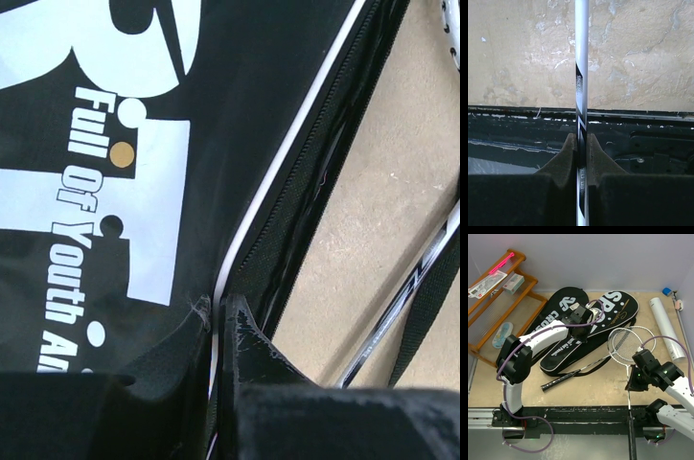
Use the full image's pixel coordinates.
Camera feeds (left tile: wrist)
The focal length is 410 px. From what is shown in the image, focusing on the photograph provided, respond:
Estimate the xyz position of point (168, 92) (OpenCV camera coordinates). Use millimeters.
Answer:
(-29, -65, 196)

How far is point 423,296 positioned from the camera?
0.779 ft

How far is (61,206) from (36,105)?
4.9 cm

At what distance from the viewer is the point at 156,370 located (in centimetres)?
8.0

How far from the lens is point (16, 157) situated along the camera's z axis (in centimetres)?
20.1

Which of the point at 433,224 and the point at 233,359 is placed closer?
the point at 233,359

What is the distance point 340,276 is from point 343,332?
0.119 feet

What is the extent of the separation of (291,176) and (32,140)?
0.127 metres

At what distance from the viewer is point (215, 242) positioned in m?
0.208

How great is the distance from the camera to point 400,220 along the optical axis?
8.87 inches

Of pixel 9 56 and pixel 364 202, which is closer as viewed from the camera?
pixel 9 56

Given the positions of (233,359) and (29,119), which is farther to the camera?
(29,119)

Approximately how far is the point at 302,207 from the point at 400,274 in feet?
0.238

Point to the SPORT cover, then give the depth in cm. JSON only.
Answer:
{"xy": [122, 143], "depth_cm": 20.0}

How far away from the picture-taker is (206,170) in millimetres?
203

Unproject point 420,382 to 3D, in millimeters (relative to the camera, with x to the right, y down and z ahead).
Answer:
(120, 97, 253)

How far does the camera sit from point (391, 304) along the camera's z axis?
237 millimetres

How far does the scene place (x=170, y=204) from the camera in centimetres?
20.6
